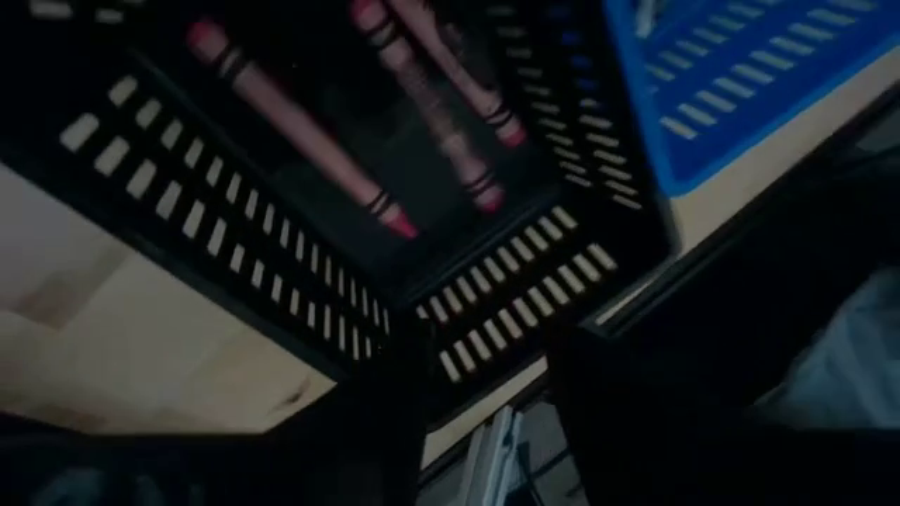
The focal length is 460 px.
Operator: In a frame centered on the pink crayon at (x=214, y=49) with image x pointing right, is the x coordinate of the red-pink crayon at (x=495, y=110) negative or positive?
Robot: Positive.
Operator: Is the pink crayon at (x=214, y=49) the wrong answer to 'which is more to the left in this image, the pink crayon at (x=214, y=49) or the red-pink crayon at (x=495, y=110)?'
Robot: No.
